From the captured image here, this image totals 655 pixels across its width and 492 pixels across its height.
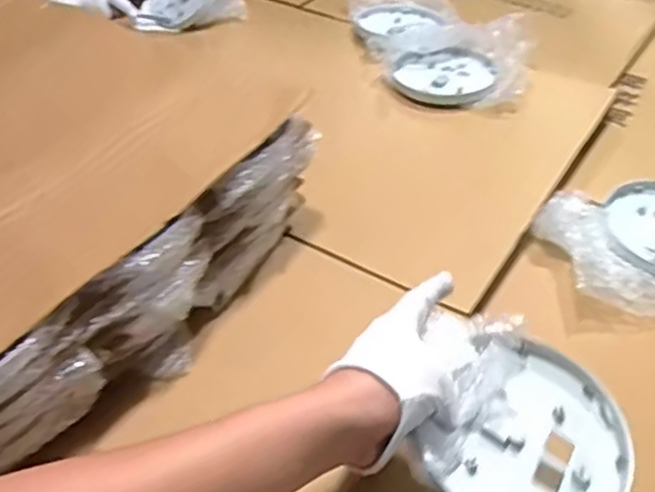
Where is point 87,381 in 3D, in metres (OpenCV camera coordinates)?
(-0.171, 0.096, 0.463)

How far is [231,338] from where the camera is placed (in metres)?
0.573

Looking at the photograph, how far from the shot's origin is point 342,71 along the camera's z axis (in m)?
0.898

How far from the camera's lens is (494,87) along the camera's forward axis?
83.1cm

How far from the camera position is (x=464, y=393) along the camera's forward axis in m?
0.440

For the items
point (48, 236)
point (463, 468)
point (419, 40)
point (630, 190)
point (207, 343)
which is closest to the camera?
point (463, 468)

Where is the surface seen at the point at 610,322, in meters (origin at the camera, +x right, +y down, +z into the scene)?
(0.260, 0.069, 0.622)

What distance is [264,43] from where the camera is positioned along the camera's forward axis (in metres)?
0.956

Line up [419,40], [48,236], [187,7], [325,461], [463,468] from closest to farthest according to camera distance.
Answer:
[325,461] → [463,468] → [48,236] → [419,40] → [187,7]

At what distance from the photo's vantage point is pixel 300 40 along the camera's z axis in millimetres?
964

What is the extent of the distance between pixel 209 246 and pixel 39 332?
0.168 m

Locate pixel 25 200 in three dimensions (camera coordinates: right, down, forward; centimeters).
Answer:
(-23.7, -3.6, 50.3)

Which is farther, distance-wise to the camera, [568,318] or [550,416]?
[568,318]

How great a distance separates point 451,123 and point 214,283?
397 millimetres

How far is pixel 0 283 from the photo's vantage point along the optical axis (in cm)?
46.8

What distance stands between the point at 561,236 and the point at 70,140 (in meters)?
0.494

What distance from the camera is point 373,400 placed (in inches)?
15.22

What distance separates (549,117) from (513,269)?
232 mm

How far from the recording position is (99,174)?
0.532 meters

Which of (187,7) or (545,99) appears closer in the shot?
(545,99)

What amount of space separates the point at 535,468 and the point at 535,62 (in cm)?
58.2

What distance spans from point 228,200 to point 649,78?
699 mm

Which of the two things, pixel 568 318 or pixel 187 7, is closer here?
pixel 568 318
